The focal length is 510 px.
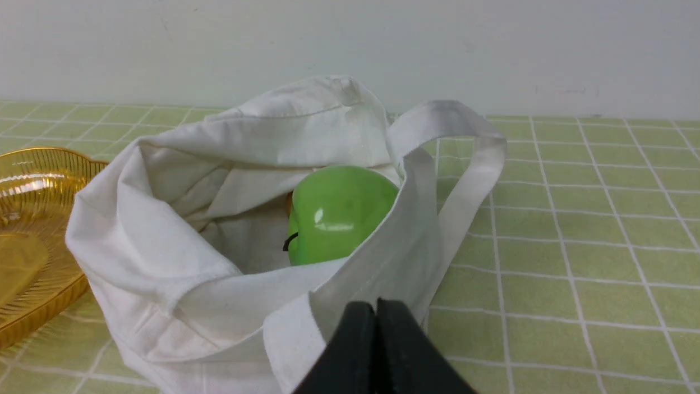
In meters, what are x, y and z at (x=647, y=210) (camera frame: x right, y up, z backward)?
(0.249, -0.011, -0.429)

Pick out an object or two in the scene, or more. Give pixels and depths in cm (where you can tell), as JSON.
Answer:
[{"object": "bag", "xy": [157, 247]}, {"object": "apple", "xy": [340, 214], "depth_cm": 30.1}]

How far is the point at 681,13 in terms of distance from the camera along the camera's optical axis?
0.472 metres

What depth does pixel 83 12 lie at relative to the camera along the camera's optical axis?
56.1 cm

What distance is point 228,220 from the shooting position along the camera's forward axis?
1.293 feet

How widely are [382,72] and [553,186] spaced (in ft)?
0.709

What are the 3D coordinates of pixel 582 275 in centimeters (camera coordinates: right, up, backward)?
(16.5, -5.6, -36.3)

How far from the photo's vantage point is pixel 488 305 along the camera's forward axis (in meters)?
0.336

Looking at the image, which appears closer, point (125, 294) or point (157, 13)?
point (125, 294)

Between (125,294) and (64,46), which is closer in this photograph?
(125,294)

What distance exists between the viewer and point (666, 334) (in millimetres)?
322

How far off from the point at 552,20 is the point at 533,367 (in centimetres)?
34.2

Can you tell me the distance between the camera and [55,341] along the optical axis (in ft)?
1.042

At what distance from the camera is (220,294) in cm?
23.9

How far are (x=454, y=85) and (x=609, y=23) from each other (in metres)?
0.155

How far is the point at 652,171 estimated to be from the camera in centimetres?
47.8

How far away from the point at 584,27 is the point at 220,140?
365mm

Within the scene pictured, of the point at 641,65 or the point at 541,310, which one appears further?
the point at 641,65
